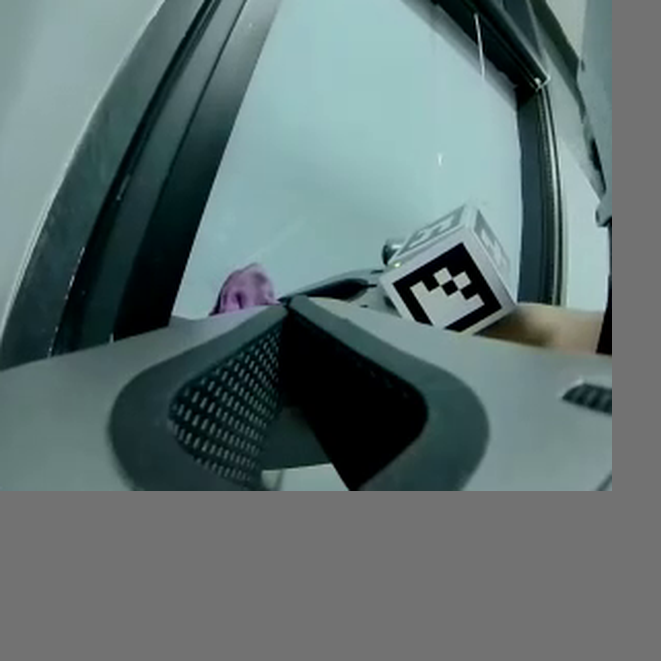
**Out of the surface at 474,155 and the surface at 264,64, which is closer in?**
The surface at 264,64.

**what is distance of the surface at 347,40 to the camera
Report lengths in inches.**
16.0 in.

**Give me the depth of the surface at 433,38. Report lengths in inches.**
21.2 in.

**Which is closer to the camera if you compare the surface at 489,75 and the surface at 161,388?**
The surface at 161,388.

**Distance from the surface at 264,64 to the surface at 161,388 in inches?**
14.6 in.

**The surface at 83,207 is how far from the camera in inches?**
6.8 in.

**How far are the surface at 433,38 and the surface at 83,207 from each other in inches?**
27.3 in.

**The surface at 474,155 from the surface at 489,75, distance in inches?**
11.3 in.

